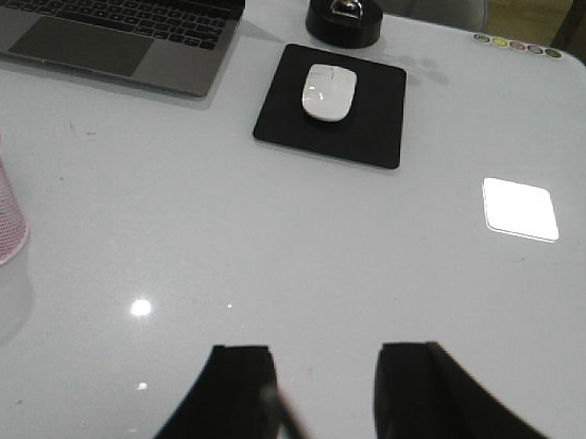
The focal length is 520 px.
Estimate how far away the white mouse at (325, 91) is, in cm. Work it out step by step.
True span ≈ 5.8 cm
Edges: (303, 86), (352, 99)
Span in pixels = √((352 - 303)² + (99 - 86)²) = 51 px
Depth = focal length × true span / span in pixels = 520 × 5.8 / 51 = 59.1 cm
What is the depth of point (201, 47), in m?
0.648
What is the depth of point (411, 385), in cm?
9.7
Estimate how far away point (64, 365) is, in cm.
37.5
